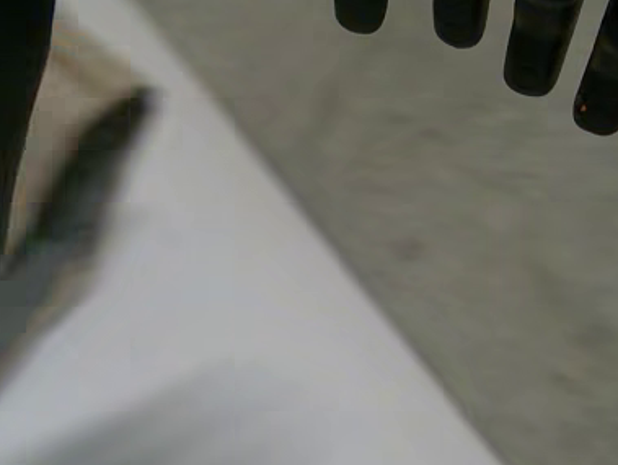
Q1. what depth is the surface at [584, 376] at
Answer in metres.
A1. 0.615

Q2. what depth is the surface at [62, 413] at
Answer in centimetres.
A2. 32.6

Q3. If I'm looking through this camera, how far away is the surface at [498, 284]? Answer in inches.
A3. 25.5

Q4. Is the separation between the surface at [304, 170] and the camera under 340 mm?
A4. No.

